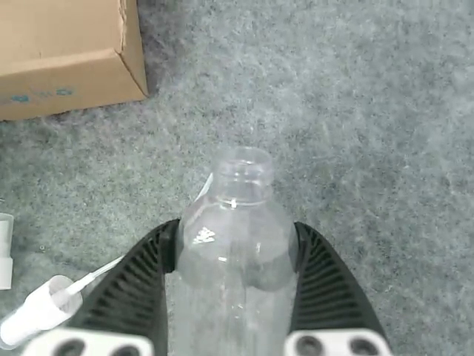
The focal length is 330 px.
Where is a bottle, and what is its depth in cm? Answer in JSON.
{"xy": [238, 241], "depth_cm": 12.3}
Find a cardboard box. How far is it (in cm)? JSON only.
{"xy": [71, 63], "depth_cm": 16.5}
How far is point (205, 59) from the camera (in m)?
0.229
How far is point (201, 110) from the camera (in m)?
0.222
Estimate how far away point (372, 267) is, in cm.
20.4
